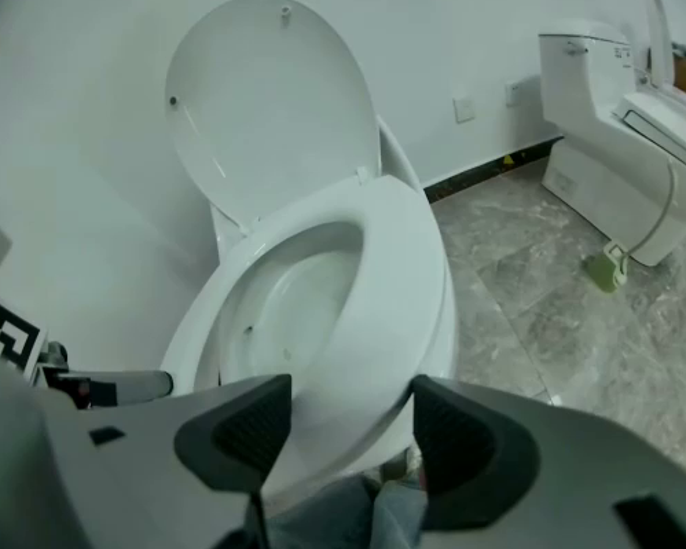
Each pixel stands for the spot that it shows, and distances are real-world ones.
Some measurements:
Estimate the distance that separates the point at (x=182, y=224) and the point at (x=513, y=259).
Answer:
Roughly 124.3 centimetres.
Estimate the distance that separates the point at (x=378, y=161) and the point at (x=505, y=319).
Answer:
Roughly 54.1 centimetres.
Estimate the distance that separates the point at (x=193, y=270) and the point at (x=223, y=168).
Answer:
Roughly 68.0 centimetres.
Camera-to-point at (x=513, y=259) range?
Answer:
Its depth is about 56.6 centimetres.
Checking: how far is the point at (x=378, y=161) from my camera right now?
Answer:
Somewhere near 32.1 centimetres.
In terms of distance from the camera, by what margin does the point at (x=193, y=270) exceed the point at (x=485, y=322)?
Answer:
Around 31.0 centimetres deeper.
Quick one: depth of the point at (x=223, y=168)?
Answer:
34.8 centimetres or so.
